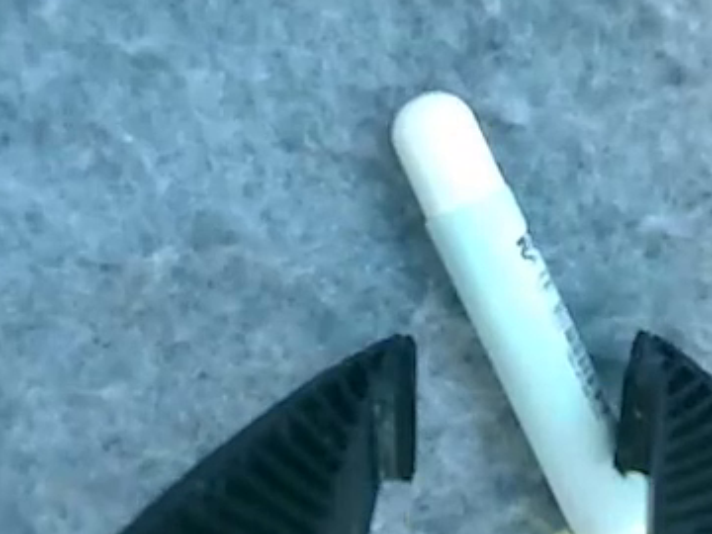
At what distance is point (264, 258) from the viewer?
12.4 cm

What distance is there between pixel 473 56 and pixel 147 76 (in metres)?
0.043

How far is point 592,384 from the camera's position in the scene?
0.117 m

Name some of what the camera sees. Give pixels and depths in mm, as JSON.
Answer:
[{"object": "white pen", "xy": [487, 240], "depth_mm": 111}]

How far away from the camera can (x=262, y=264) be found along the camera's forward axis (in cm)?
12.4

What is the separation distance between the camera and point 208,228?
4.88 inches

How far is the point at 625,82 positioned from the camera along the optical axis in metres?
0.116

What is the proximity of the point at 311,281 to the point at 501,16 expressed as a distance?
4.4 centimetres

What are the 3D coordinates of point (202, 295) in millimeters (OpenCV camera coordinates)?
(-21, 4, 126)

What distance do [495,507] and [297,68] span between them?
2.65 inches

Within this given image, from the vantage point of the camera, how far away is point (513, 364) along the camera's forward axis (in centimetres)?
11.5

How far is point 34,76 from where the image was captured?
122 millimetres

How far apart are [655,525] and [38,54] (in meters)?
0.095

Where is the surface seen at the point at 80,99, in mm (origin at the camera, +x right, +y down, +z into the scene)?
(-36, -22, 122)

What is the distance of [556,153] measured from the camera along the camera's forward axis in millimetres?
118
